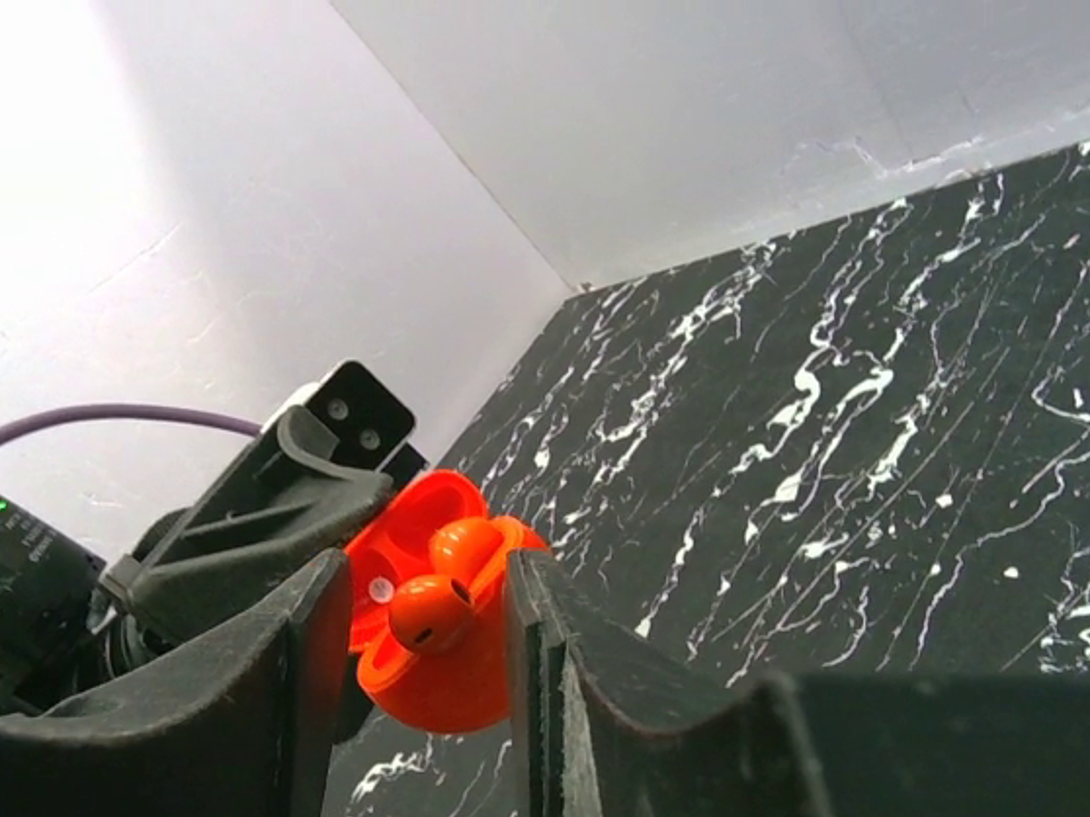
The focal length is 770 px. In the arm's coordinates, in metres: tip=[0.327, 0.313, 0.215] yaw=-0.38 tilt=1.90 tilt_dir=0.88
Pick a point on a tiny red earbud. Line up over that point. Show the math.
Tiny red earbud: at (430, 610)
Going straight down, the gripper lands at: (461, 596)
Gap right in the picture ≈ -0.006 m
Gap up in the picture ≈ -0.001 m
Picture right, in the arm's axes = (cos(yaw), sin(yaw)) = (cos(-0.38), sin(-0.38)) = (0.929, -0.371)
Picture up, in the arm's axes = (-sin(yaw), cos(yaw)) = (0.371, 0.929)
Move = gap right × picture right + gap up × picture up = -0.006 × (0.929, -0.371) + (-0.001) × (0.371, 0.929) = (-0.006, 0.001) m
New position = tip + move = (0.327, 0.313) + (-0.006, 0.001) = (0.321, 0.314) m
Length of the move = √((-0.006)² + 0.001²) = 0.006 m
Lined up before the move (within 0.02 m)? 0.006 < 0.02, so yes
